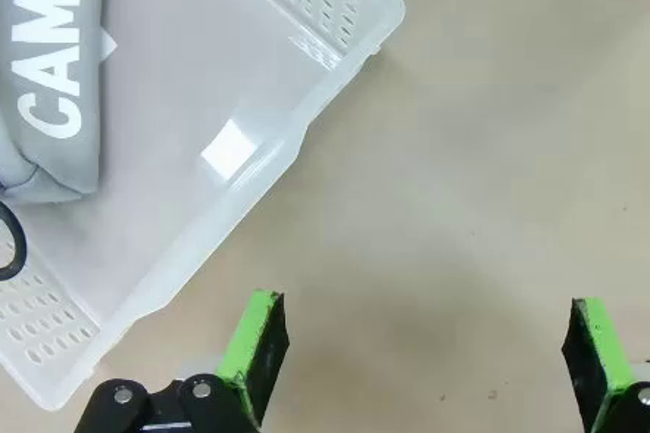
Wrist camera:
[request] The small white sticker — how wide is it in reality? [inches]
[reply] A gripper closing on the small white sticker needs an opening of about 0.9 inches.
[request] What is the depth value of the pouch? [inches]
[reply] The pouch has a depth from the camera of 9.1 inches.
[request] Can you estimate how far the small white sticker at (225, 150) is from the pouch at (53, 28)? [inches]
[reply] The estimated distance from the small white sticker to the pouch is 4.5 inches.
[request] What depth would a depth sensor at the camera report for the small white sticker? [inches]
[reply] Along the camera's viewing axis, the small white sticker is 10.1 inches out.
